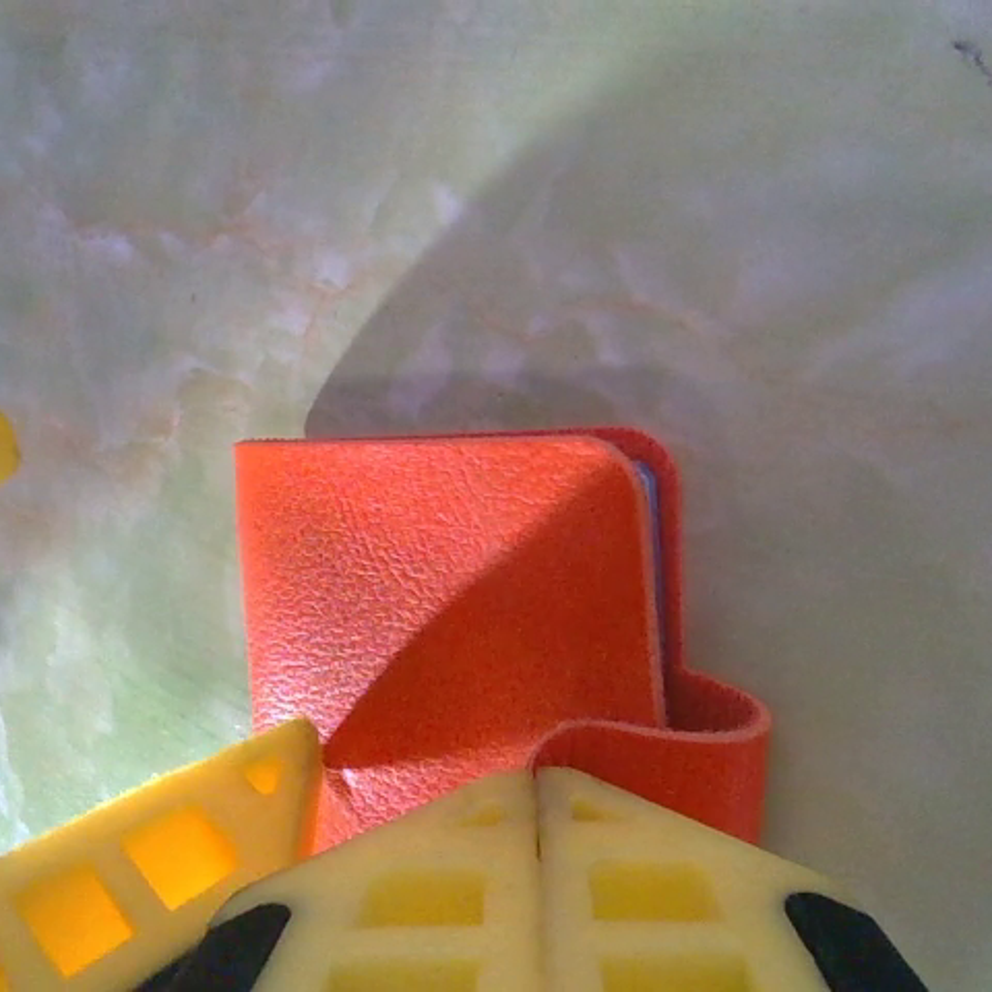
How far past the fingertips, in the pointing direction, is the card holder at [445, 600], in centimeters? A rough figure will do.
That'd be 2 centimeters.
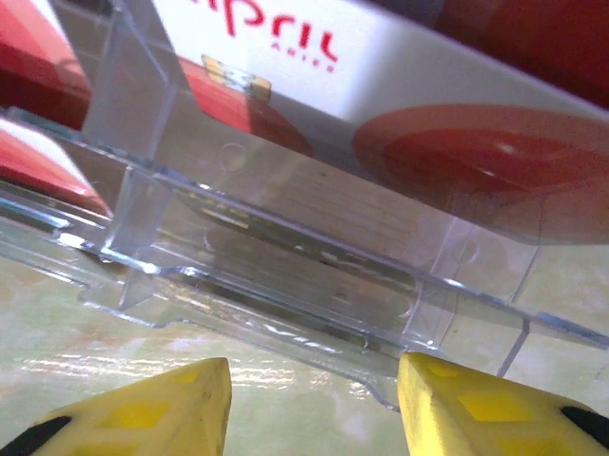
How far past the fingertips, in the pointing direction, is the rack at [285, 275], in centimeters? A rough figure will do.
That'd be 5 centimeters.
